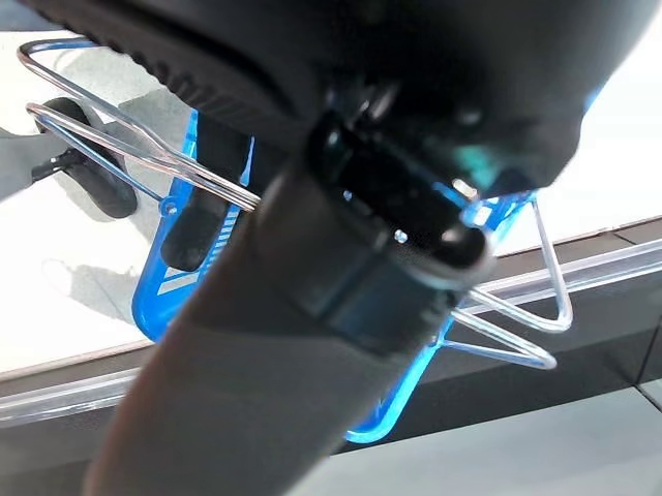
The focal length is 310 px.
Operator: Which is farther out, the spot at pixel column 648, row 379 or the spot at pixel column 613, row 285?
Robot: spot at pixel column 648, row 379
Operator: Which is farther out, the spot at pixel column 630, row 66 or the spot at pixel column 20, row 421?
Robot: spot at pixel column 20, row 421
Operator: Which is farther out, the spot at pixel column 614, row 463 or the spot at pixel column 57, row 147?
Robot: spot at pixel column 614, row 463
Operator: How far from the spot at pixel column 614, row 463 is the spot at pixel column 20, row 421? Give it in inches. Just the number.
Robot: 38.1
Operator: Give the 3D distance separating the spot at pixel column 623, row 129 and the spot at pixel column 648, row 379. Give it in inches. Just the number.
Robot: 17.5
